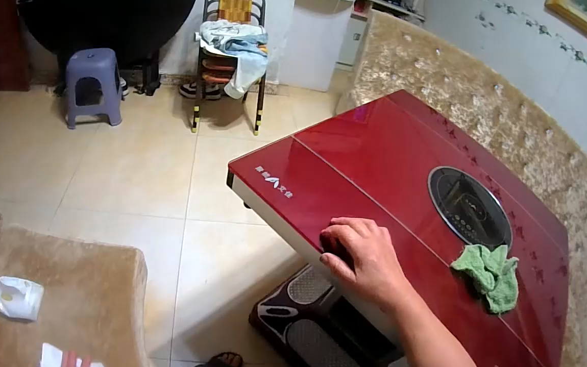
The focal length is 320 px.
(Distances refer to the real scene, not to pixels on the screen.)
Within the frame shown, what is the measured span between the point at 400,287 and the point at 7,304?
79.4cm

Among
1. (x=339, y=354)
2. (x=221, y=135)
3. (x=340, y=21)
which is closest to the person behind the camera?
(x=339, y=354)

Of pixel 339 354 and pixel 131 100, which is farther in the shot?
pixel 131 100

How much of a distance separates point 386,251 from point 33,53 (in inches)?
92.69

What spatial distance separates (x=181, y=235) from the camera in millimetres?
1196

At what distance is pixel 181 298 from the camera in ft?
3.289

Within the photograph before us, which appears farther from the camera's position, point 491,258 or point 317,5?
point 317,5

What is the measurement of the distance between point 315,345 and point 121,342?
0.614m

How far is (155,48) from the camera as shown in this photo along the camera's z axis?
173.2 centimetres

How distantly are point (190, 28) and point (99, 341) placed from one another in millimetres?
1822

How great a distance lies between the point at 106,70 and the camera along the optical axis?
1422 mm

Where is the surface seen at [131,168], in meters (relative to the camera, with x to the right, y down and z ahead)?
(-0.783, -0.077, 1.391)

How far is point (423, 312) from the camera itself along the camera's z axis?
0.373 metres

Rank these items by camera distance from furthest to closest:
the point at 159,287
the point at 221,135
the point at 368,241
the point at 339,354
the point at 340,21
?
the point at 340,21, the point at 221,135, the point at 159,287, the point at 339,354, the point at 368,241

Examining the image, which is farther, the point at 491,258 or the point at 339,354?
the point at 339,354

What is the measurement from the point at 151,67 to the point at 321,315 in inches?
68.88

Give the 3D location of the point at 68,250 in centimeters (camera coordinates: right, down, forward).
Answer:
(-57.2, 17.2, 64.6)

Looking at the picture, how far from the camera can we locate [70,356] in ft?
1.531

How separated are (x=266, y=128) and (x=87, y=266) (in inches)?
52.47

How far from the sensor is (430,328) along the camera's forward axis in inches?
14.15

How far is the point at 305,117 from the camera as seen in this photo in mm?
2022

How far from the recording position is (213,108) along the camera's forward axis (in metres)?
1.922

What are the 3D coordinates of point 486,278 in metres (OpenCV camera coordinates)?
(0.356, 0.163, 0.470)
